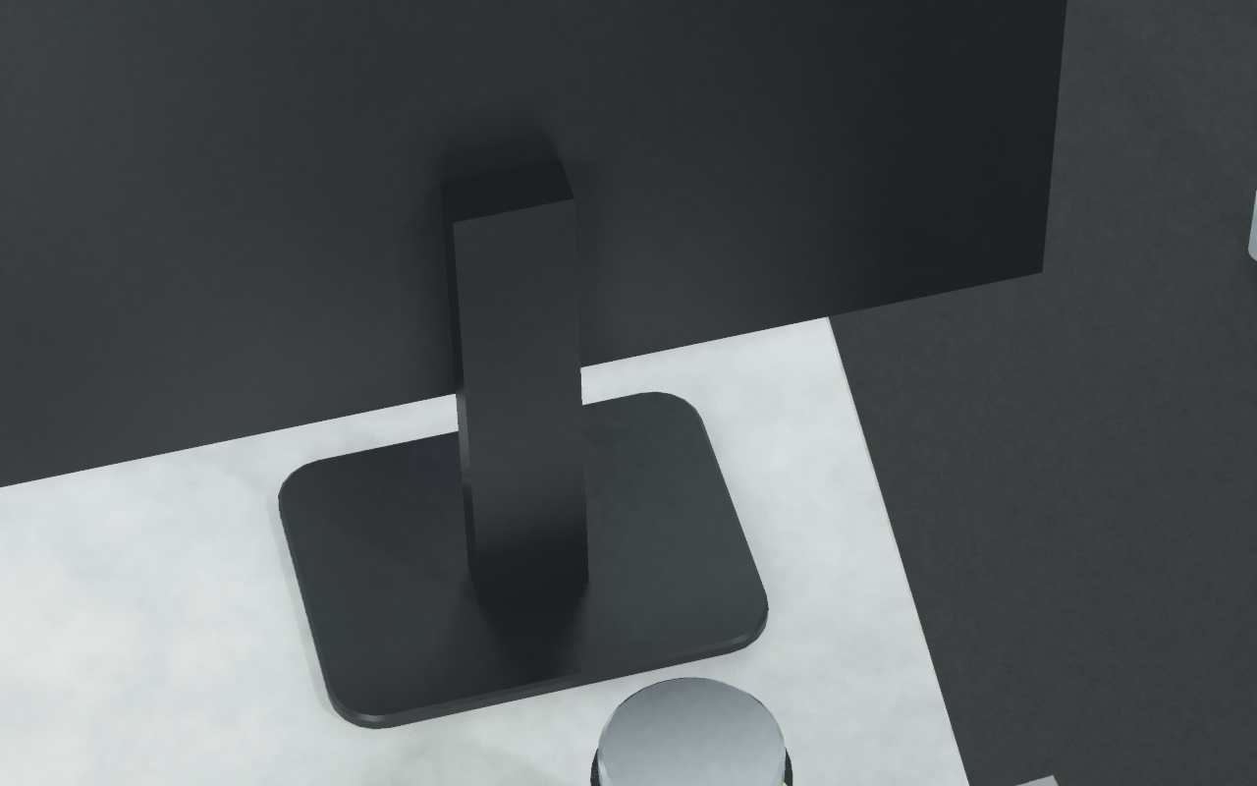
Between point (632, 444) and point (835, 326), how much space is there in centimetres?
95.9

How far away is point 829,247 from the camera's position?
6.060 feet

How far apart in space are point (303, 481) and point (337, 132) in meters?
0.322

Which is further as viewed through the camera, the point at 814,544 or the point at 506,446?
the point at 814,544

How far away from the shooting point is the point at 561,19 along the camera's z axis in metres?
1.695

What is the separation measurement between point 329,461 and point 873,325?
3.309 ft

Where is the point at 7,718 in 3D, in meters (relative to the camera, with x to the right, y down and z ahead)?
(-0.299, 0.157, 1.905)

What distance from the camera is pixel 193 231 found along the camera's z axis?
1.732 m

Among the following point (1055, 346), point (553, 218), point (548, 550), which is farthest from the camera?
point (1055, 346)

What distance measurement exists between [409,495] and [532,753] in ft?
0.544

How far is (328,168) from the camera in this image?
1.725m

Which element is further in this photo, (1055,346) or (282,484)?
(1055,346)

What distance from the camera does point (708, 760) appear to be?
169.5cm

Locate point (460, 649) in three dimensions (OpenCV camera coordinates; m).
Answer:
(-0.082, 0.124, 1.916)

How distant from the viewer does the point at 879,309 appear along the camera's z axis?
9.696ft

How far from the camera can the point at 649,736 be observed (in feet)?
5.591

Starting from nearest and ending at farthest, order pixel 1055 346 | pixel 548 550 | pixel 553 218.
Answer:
pixel 553 218 → pixel 548 550 → pixel 1055 346

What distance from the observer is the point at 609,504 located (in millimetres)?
1975

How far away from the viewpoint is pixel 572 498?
1.891 meters

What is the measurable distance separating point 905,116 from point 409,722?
38.0cm

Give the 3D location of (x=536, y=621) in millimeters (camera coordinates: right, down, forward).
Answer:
(-45, 111, 1927)

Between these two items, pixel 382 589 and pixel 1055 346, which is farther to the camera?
pixel 1055 346

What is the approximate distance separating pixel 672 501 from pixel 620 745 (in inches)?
11.51
